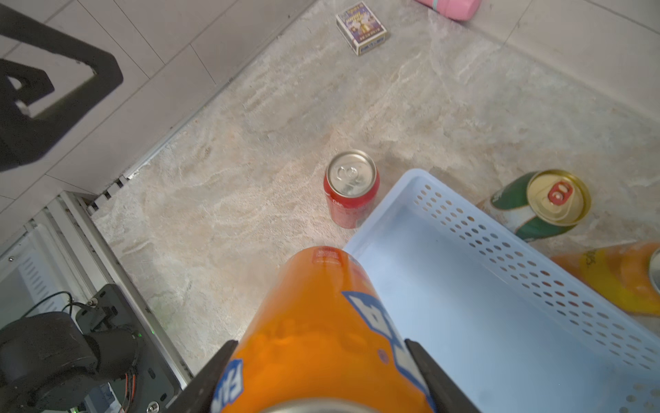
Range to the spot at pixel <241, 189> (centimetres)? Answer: 40.0
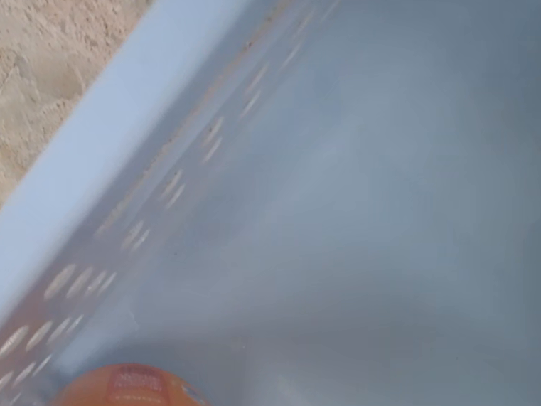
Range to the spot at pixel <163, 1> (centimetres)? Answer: 7.7
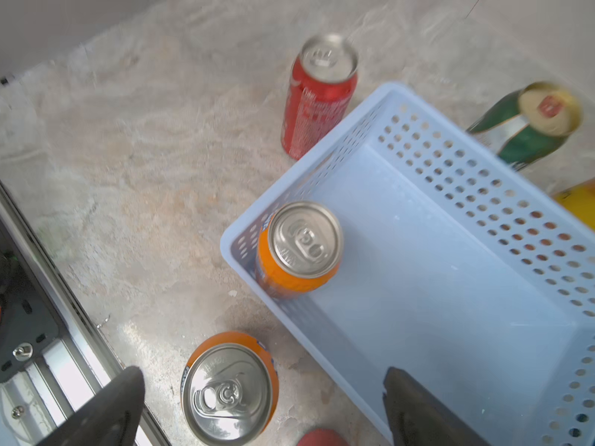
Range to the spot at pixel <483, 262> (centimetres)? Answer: 32.8
